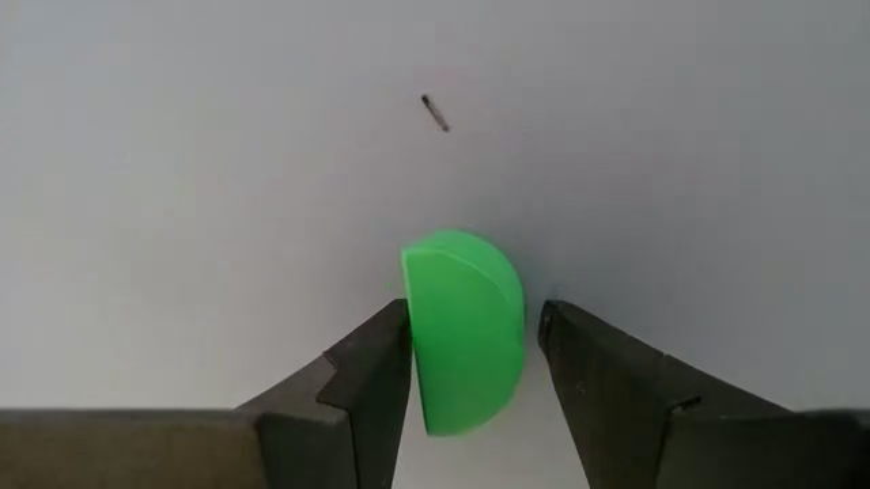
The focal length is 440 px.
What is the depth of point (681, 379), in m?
0.066
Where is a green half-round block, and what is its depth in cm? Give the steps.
Location: (465, 333)
Opposite edges: (412, 338), (523, 321)
Size in pixels = √((523 − 412)² + (338 − 321)²) = 112 px
Real size ≈ 2.3 cm
Distance from the camera = focal length × real size ÷ size in pixels = 440 × 2.3 ÷ 112 = 9.0 cm
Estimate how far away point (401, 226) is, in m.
0.108
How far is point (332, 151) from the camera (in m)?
0.109
